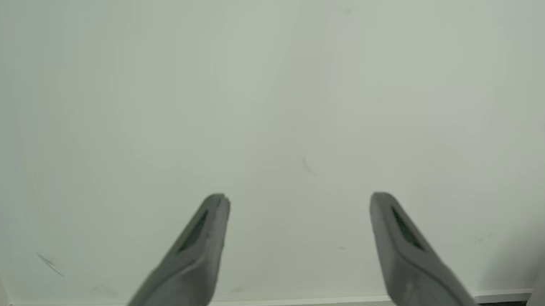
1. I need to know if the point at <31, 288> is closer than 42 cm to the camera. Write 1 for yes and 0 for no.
0
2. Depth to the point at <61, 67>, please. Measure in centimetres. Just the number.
53.5
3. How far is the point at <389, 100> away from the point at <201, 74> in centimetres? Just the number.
29.8
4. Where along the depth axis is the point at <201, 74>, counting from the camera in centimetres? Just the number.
54.2
